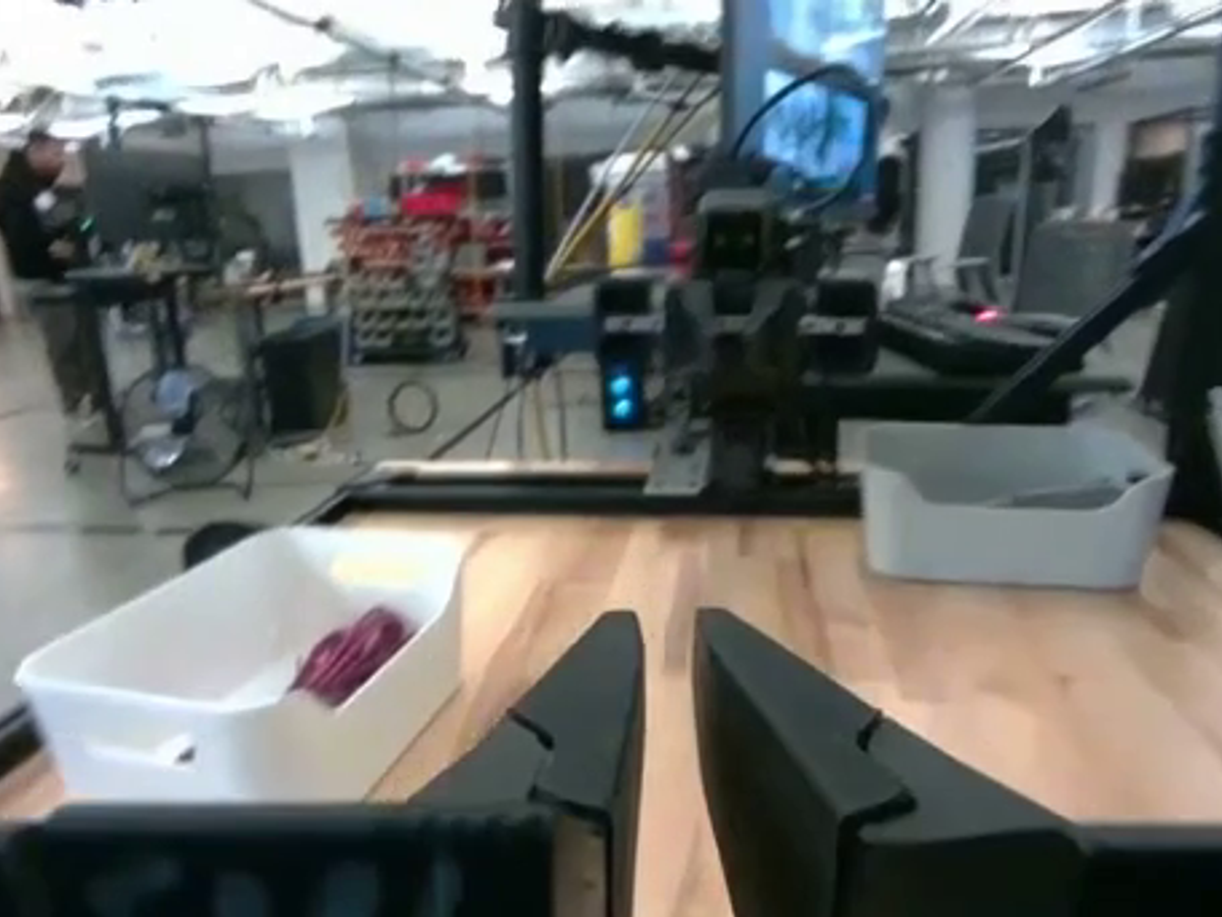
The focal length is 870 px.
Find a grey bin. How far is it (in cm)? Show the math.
Location: (1011, 526)
Endpoints: (864, 506), (1161, 506)
Size in pixels = 1161 - 864 = 297 px
Actual size ≈ 14.8 cm
Distance = focal length × actual size / size in pixels = 870 × 14.8 / 297 = 43.4 cm
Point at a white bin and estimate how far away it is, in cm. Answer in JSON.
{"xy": [272, 593], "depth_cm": 43.0}
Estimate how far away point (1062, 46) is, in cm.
286.0
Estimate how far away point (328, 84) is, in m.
3.70
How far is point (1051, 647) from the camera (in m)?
0.39
